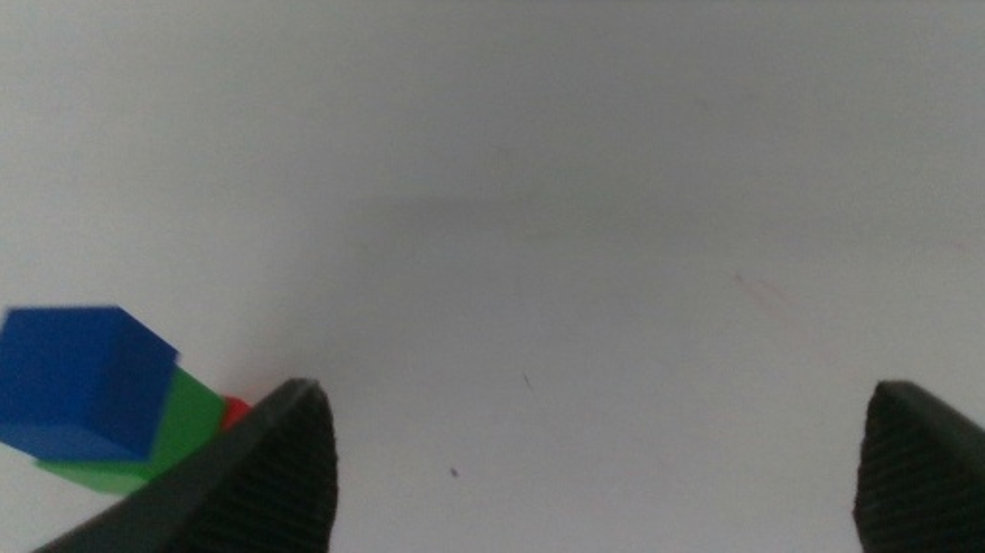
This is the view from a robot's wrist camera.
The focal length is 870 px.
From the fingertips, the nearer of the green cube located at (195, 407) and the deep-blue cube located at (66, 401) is the deep-blue cube.
